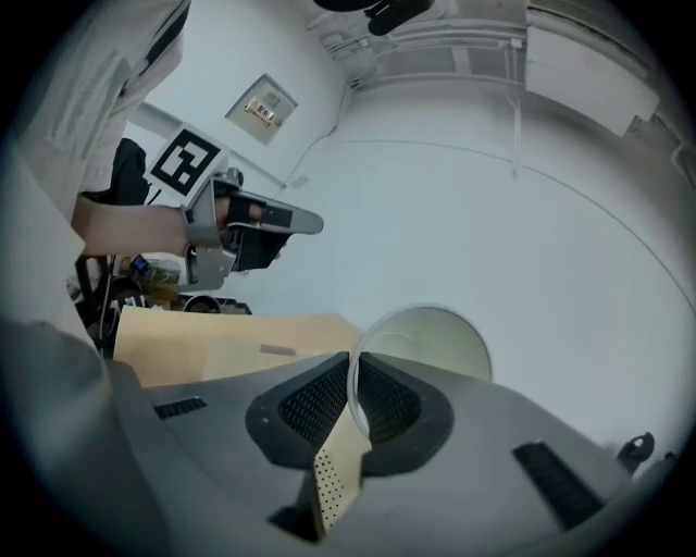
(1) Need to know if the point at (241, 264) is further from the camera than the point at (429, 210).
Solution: nope
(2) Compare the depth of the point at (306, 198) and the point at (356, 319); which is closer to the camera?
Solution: the point at (356, 319)
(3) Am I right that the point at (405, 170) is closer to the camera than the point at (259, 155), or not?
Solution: yep
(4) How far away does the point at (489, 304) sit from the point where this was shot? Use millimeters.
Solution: about 651 mm
